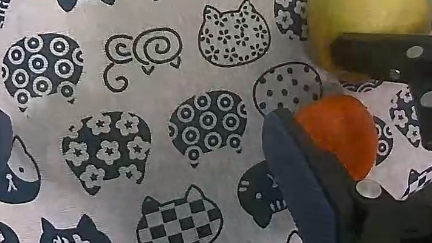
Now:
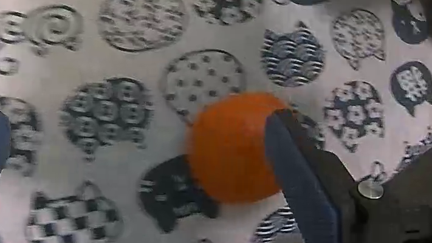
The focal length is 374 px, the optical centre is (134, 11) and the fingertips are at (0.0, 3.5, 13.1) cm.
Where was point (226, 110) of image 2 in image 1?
[316, 112]
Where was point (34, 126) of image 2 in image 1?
[144, 138]
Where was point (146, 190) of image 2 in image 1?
[243, 190]
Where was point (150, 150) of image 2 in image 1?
[246, 154]
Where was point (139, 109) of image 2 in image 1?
[235, 117]
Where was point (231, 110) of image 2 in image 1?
[320, 112]
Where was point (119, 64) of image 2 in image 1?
[216, 79]
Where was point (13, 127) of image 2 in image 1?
[126, 139]
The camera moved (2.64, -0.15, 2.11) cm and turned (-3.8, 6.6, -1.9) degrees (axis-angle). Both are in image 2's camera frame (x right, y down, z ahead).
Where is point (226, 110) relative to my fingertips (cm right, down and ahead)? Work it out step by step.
Match in image 1: (316, 112)
Lens distortion: too large to triangulate
Estimated depth ~ 13.8 cm
Right of the camera ~ 3.5 cm
Down from the camera ~ 3.8 cm
Offset = (right, down, depth) - fingertips = (3.5, 3.8, 13.8) - (0.0, 3.5, 13.1) = (3.5, 0.3, 0.7) cm
Between the fingers? maybe
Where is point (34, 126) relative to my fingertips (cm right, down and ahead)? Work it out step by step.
Match in image 1: (144, 138)
Lens distortion: too large to triangulate
Estimated depth ~ 15.1 cm
Right of the camera ~ -4.3 cm
Down from the camera ~ 5.0 cm
Offset = (right, down, depth) - fingertips = (-4.3, 5.0, 15.1) - (0.0, 3.5, 13.1) = (-4.3, 1.5, 2.0) cm
Between the fingers? no
